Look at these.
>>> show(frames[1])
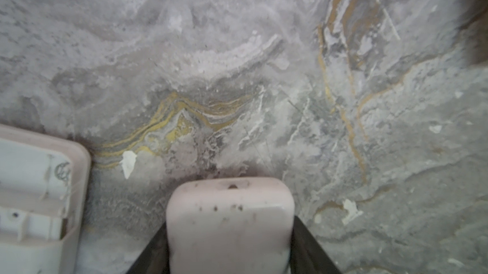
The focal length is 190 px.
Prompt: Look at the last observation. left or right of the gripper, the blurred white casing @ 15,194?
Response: left

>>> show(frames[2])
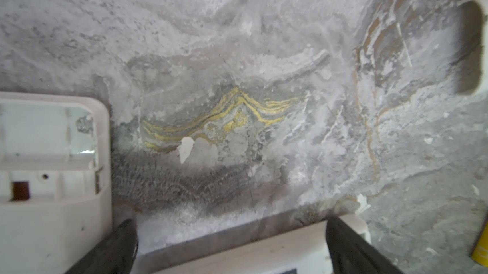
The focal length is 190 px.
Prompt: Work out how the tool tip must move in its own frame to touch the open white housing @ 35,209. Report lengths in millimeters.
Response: 74 to the left, 26 up and 9 back

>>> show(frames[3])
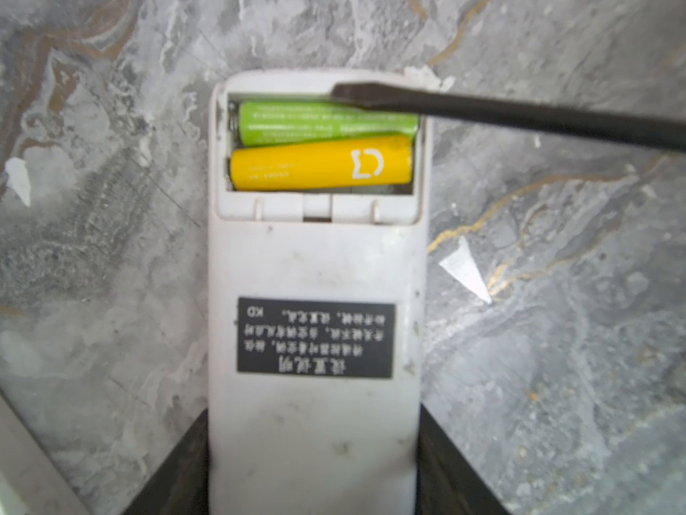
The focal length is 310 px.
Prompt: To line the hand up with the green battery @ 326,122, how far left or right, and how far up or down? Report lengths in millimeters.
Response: 5 to the right and 79 up

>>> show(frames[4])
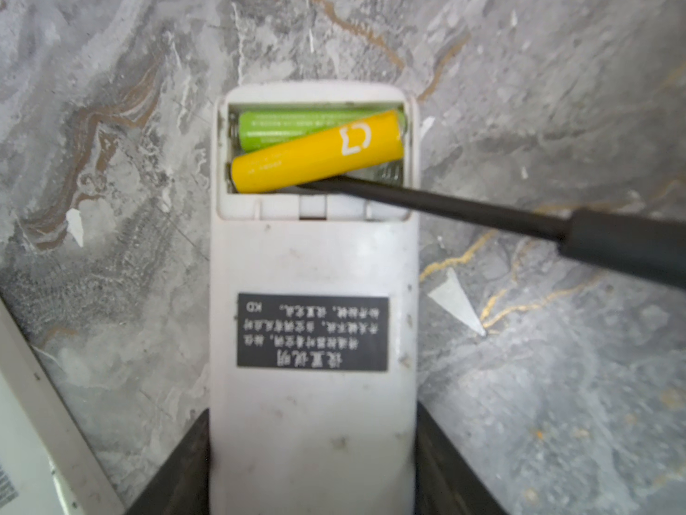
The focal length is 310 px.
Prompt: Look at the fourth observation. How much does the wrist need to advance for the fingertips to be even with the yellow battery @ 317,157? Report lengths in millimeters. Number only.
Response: 13

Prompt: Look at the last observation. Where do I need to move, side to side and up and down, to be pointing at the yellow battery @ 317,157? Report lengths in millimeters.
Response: 3 to the right and 72 up

